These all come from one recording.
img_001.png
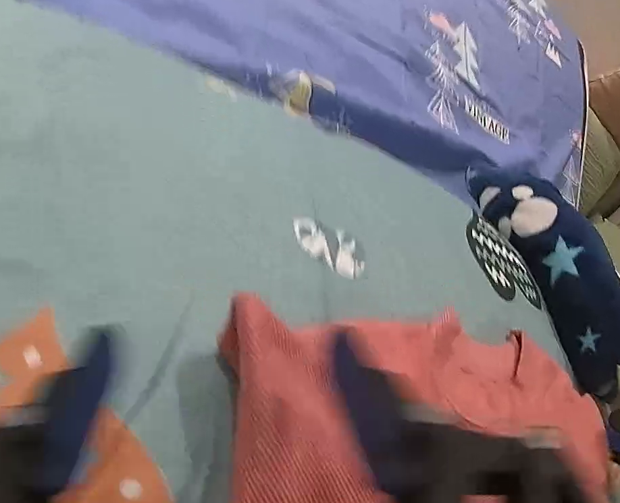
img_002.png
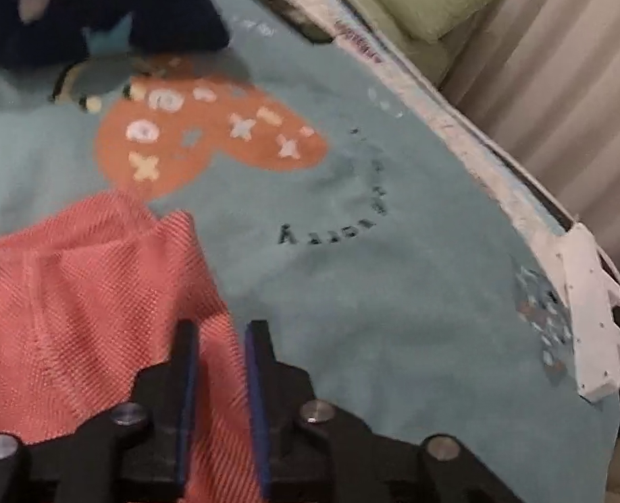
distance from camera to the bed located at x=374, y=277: 22.8 cm
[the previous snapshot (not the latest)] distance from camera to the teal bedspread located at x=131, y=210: 18.5 cm
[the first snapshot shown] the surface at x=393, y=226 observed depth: 28.5 cm
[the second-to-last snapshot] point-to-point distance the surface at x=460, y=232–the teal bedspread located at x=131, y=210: 28.0 cm
